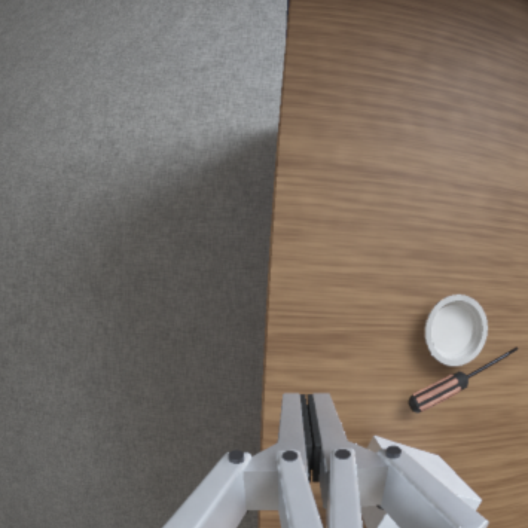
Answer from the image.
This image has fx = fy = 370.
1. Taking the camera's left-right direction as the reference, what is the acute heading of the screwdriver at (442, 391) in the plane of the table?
23 degrees
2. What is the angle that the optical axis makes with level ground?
85 degrees
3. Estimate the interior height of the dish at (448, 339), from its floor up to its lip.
10 millimetres
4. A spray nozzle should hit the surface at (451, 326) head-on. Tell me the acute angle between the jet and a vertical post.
0 degrees
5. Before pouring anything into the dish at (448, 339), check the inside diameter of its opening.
45 millimetres
